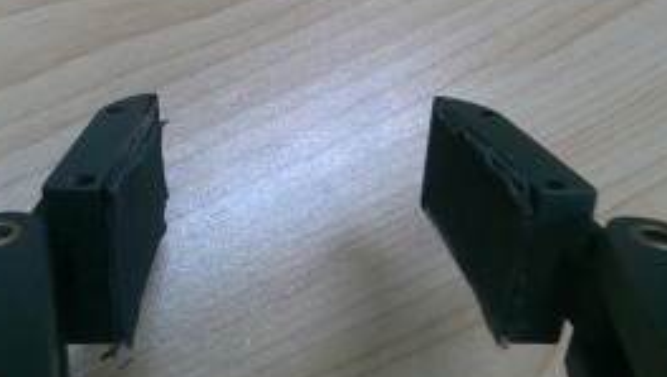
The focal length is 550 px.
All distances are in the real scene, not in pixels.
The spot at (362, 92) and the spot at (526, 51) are 5.4 centimetres apart.
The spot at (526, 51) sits 15.9 centimetres from the camera.
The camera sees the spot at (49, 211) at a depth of 6.8 centimetres.
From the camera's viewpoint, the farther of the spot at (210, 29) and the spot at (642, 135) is the spot at (642, 135).
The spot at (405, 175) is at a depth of 13.0 centimetres.
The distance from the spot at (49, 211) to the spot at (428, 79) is 10.3 centimetres.
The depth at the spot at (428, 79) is 14.4 centimetres.
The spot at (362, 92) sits 13.6 centimetres from the camera.
